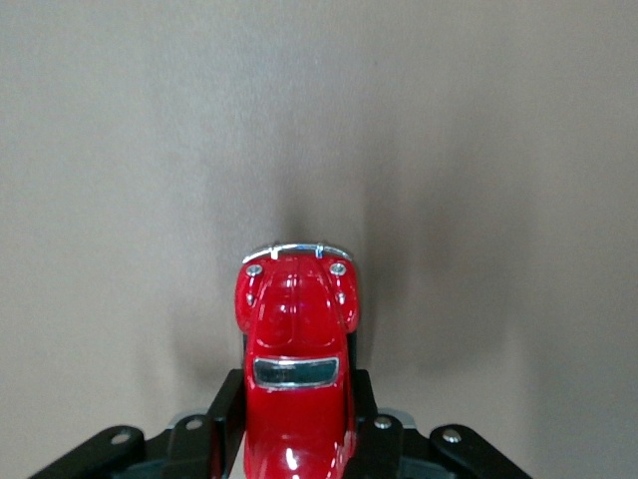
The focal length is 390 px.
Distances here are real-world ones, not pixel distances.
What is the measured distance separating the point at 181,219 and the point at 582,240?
0.16m

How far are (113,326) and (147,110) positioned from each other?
87mm

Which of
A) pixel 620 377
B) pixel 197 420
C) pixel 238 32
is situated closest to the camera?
pixel 197 420

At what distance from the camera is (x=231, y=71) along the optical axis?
0.14 m

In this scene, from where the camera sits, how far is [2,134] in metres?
0.14

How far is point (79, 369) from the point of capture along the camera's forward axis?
158 millimetres

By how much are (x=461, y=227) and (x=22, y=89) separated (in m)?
0.17

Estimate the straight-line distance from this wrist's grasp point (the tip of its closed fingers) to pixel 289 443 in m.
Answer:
0.04

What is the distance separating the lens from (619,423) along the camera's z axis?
167mm

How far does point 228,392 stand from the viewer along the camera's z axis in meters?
0.14

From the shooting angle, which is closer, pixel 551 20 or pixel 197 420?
pixel 197 420

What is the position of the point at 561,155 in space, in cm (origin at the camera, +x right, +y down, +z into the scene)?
(9.5, -3.5, 15.2)

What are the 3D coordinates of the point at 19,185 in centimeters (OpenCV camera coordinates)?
(-11.7, -2.3, 14.8)

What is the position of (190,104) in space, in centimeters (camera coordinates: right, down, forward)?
(-5.0, -5.3, 14.6)

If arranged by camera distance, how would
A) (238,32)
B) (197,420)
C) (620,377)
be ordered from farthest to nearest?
(620,377), (238,32), (197,420)

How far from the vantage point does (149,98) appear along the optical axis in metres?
0.14

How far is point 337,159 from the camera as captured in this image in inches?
5.90

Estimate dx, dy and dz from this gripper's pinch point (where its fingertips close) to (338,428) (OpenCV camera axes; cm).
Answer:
(1.6, -0.1, -3.7)

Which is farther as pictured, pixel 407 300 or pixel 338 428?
pixel 407 300

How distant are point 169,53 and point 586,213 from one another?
0.17 metres

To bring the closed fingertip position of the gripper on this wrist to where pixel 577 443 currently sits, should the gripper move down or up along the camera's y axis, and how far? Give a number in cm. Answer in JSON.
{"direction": "down", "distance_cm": 2.5}

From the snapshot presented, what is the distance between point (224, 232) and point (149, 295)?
0.04m

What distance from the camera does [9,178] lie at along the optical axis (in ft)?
0.48

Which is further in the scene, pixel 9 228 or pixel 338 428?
pixel 9 228

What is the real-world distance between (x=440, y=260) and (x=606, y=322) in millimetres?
77

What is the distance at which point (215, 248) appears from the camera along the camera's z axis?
15.3 cm

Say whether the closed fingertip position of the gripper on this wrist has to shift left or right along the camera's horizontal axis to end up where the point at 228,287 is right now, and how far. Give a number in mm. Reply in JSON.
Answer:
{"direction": "left", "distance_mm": 27}
